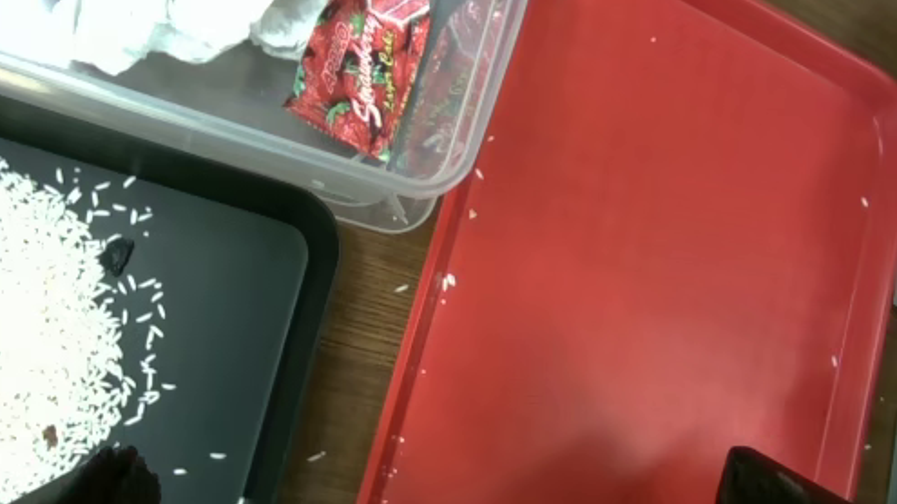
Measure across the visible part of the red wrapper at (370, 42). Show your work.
Real span ≈ 5.1 cm
Endpoints: (317, 23), (419, 60)
Span in the image = √((419 − 317)² + (60 − 23)²) = 109 px
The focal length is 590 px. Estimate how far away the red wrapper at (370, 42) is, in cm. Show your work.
Depth = focal length × real span / span in the image = 590 × 5.1 / 109 = 27.6 cm
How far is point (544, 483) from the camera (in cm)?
30.8
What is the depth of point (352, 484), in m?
0.28
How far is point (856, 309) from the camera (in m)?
0.38
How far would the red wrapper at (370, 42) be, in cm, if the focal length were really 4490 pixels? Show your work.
Depth = focal length × real span / span in the image = 4490 × 5.1 / 109 = 210.1 cm
